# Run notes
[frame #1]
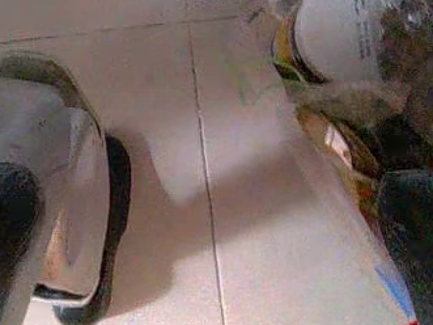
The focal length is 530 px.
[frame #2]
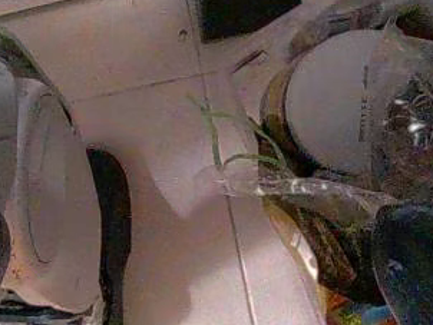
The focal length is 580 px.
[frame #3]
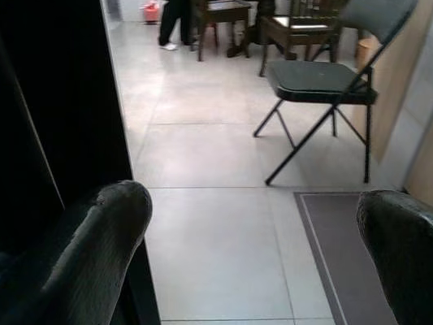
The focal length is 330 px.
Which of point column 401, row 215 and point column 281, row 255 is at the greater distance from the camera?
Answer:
point column 281, row 255
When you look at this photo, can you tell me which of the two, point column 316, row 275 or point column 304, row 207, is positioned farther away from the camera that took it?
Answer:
point column 304, row 207
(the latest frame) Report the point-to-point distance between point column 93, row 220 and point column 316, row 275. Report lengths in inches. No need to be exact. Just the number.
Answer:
41
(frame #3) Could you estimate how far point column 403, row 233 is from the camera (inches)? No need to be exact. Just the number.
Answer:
3
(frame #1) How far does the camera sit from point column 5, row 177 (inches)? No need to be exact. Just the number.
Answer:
4
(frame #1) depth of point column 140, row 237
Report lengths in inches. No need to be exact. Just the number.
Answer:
23
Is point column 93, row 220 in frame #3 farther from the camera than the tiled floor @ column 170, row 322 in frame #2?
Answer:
No.
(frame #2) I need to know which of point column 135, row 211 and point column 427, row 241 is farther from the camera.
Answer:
point column 135, row 211
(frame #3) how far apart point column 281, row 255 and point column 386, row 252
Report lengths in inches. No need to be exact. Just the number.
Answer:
40
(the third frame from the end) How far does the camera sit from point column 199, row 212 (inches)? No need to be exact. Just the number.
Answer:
23
